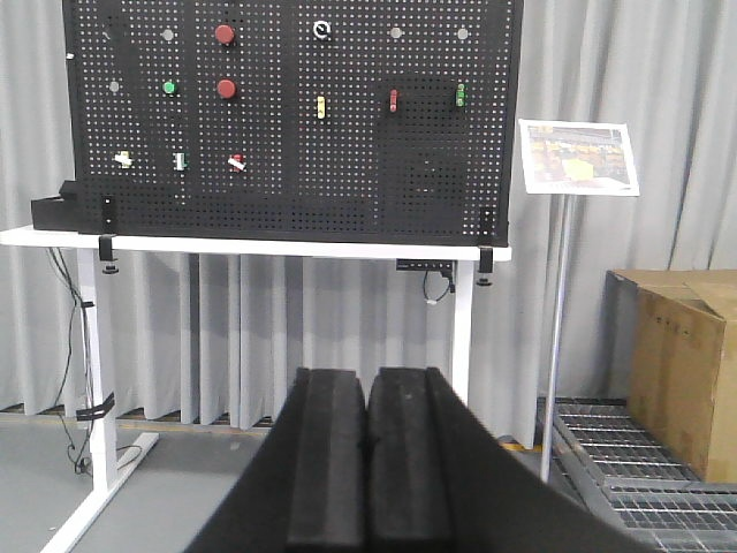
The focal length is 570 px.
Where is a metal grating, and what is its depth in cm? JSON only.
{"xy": [645, 455], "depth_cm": 172.7}
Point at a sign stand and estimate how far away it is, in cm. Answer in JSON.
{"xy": [575, 158], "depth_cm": 150.1}
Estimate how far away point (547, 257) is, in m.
2.04
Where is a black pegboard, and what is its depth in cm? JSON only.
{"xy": [288, 173], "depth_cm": 130.5}
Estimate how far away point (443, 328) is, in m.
2.05
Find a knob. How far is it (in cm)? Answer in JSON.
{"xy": [323, 29], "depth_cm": 123.4}
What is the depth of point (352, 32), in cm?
124.1
